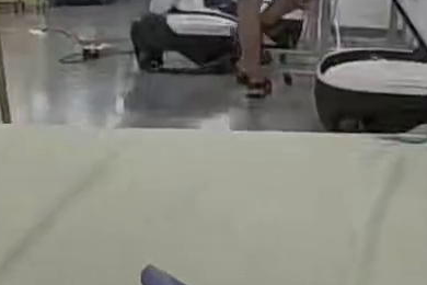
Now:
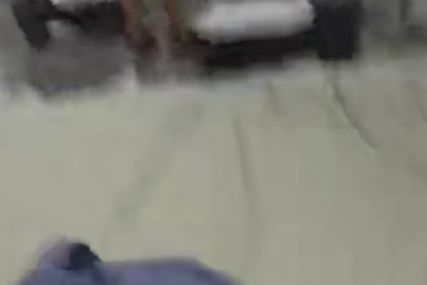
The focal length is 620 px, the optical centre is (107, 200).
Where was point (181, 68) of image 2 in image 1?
[296, 118]
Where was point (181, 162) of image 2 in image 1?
[400, 213]
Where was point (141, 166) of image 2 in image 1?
[361, 210]
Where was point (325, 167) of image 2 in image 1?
out of view
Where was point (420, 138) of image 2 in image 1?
out of view
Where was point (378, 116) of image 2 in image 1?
out of view
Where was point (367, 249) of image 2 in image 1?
out of view
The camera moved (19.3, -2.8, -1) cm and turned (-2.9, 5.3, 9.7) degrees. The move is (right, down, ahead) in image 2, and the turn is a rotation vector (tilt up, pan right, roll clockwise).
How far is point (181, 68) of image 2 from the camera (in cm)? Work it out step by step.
Same point in image 1: (296, 118)
Lens distortion: too large to triangulate
Estimated depth ≈ 293.9 cm
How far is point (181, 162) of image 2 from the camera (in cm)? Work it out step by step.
Same point in image 1: (400, 213)
Lens distortion: too large to triangulate
Estimated depth ≈ 73.3 cm
